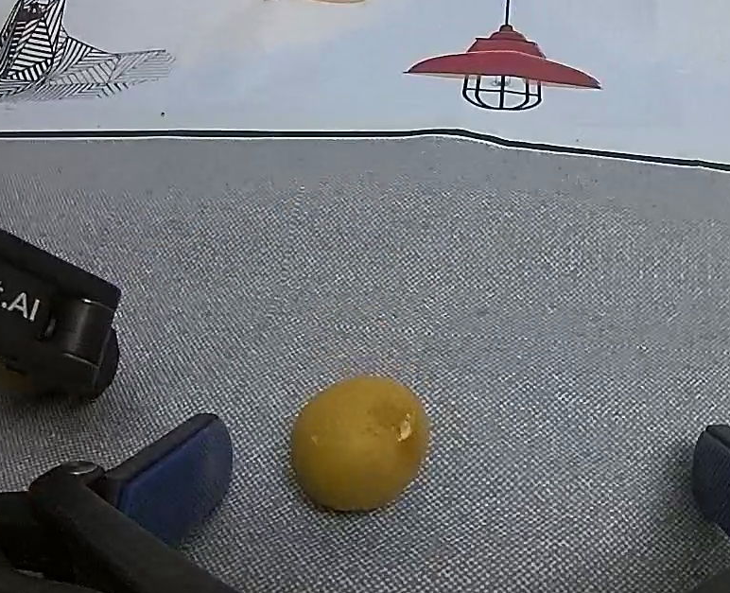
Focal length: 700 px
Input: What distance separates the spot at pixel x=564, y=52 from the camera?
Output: 298 mm
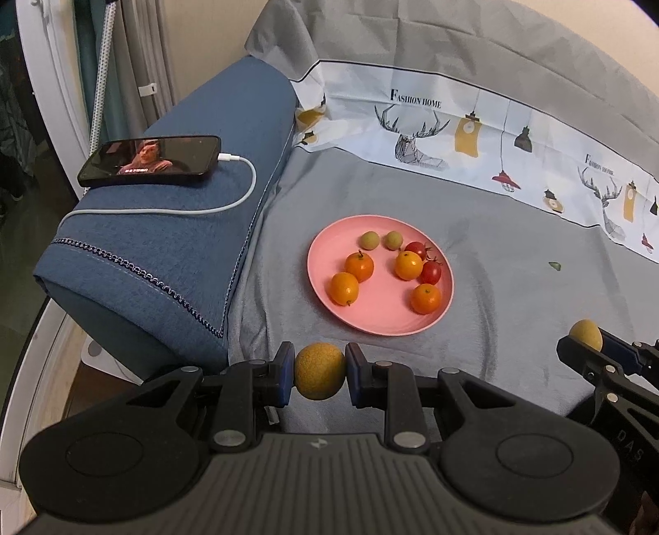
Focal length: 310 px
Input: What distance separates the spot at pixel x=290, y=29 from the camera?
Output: 507 mm
